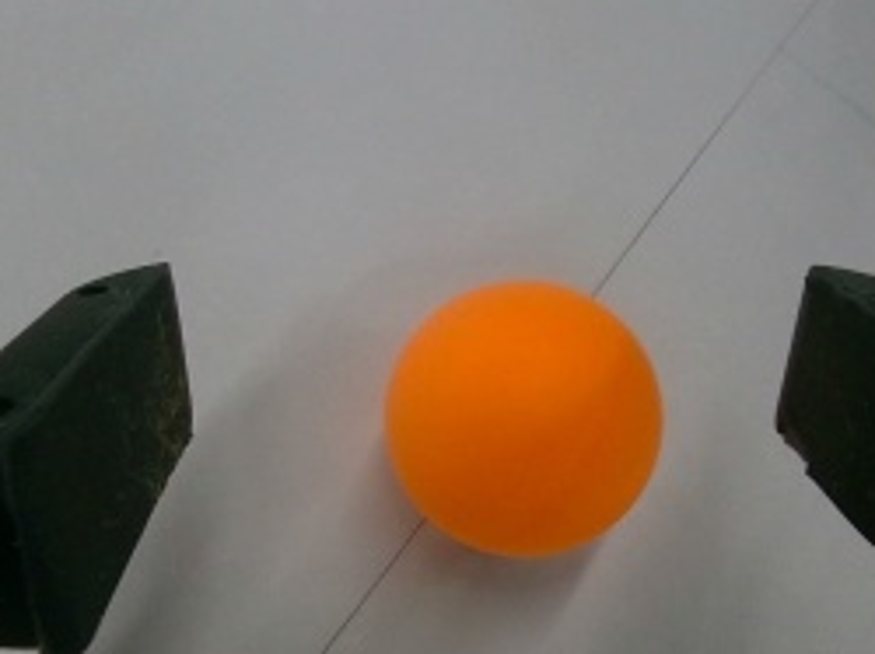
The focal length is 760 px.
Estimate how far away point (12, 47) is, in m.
0.137
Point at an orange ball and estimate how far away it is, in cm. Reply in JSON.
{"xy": [526, 417], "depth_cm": 9.5}
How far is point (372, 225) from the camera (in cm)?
14.1
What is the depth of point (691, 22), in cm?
17.6
